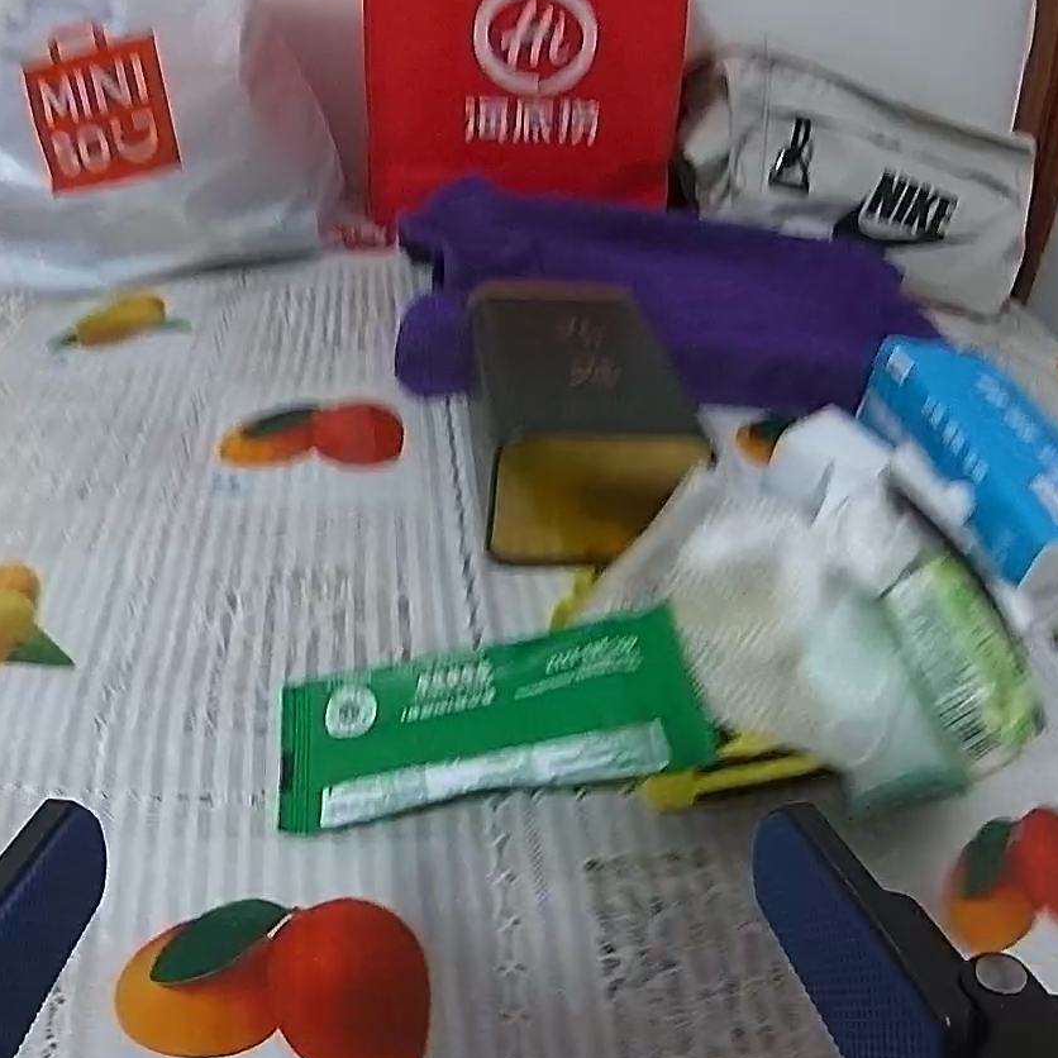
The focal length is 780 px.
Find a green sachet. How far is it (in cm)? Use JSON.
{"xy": [587, 703], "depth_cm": 21.9}
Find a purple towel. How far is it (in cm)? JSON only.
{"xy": [763, 320], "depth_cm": 45.4}
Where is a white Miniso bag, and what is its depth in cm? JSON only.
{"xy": [138, 120], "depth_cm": 36.3}
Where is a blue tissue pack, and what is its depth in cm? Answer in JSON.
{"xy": [1052, 532], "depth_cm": 24.0}
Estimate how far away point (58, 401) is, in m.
0.37
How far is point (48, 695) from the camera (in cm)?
24.3
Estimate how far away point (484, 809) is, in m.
0.22
